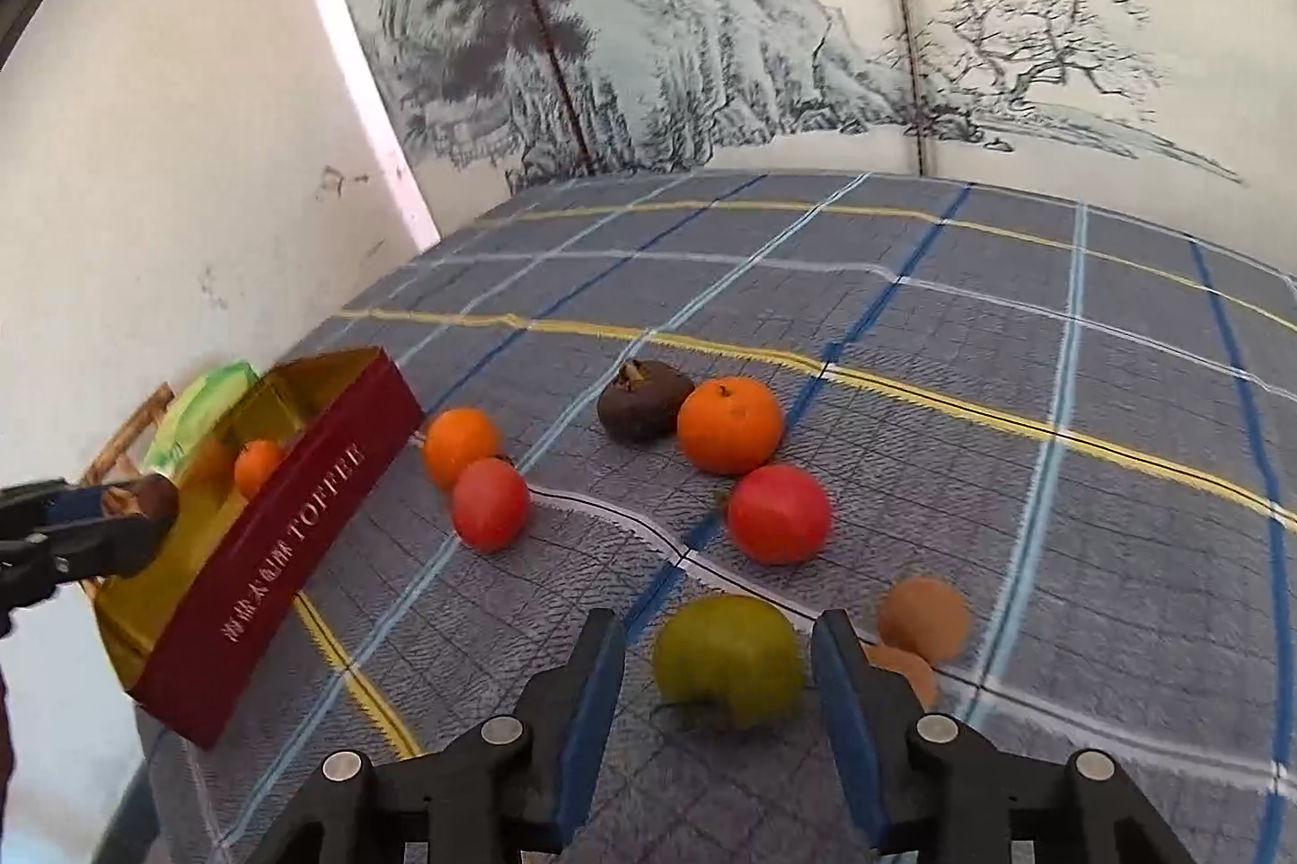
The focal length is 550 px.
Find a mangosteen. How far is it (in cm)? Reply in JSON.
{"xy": [643, 401], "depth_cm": 21.8}
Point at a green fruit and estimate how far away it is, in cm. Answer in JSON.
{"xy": [728, 659], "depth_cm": 12.2}
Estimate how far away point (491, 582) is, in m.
0.193
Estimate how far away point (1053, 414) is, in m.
0.196
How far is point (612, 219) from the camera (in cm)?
48.2
